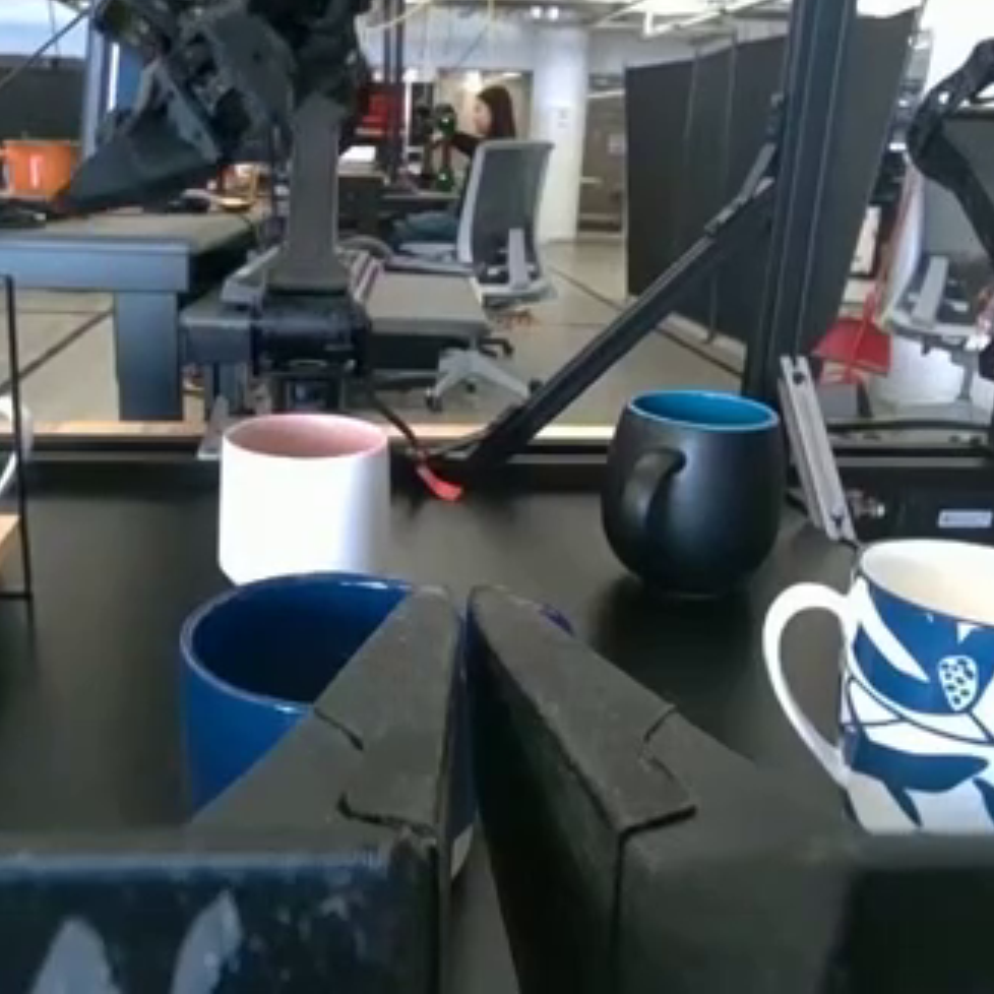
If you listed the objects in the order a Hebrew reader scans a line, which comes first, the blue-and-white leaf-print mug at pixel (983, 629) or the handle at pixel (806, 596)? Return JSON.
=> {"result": "the blue-and-white leaf-print mug"}
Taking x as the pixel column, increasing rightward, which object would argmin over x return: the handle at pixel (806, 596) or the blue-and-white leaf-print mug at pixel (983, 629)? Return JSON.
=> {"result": "the handle"}
